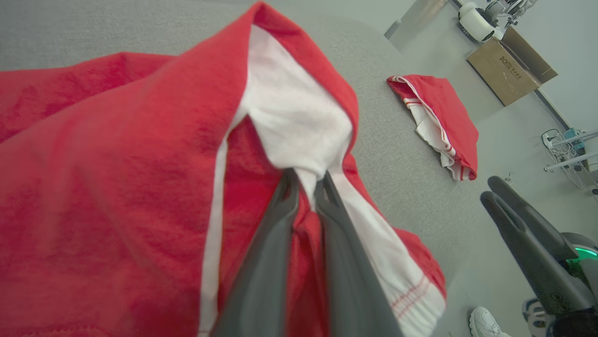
[request] distance from camera to the cardboard box located at (509, 69)? Round it. Use a full sentence.
[reply] The cardboard box located at (509, 69) is at a depth of 6 feet.
[request] what is the distance from camera to point (484, 62) minus the distance to the white shoe located at (486, 323)
Round it. Use a full sentence.
[reply] Along the optical axis, point (484, 62) lies beyond the white shoe located at (486, 323) by 4 feet.
[request] Hey, which is nearer the camera, point (429, 126) or point (367, 144)? Use a full sentence.
[reply] Between point (429, 126) and point (367, 144), the one closer to the camera is point (367, 144).
[request] Give me the depth of point (420, 20). Round it. Use a full sentence.
[reply] The image puts point (420, 20) at a depth of 6 feet.
[request] Depth of point (545, 184) from the viewer? Round it. Use a full sentence.
[reply] The distance from the camera to point (545, 184) is 5 feet.
[request] Distance between point (420, 20) and the cardboard box located at (509, 69) please
Round it. Use a full sentence.
[reply] The cardboard box located at (509, 69) lies at a distance from point (420, 20) of about 3 feet.
[request] Let me know the depth of point (526, 146). Round it. Use a full sentence.
[reply] The z-distance from the camera to point (526, 146) is 5 feet.
